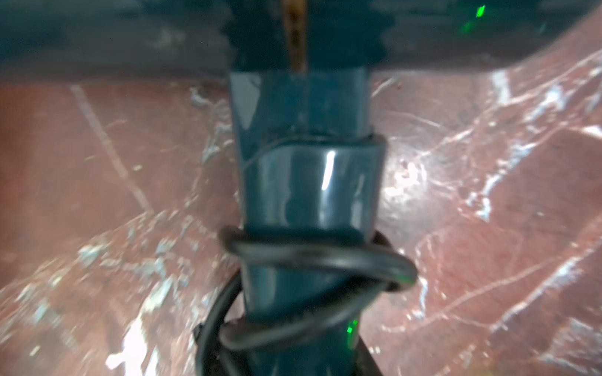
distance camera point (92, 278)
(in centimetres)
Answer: roughly 10.7 cm
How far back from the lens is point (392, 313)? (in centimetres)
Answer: roughly 11.0 cm
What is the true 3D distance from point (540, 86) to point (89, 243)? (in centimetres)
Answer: roughly 17.8 cm
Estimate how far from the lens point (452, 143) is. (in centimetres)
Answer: roughly 9.1 cm
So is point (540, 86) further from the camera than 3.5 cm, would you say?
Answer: yes
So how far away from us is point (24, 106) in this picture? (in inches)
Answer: roughly 3.5 in
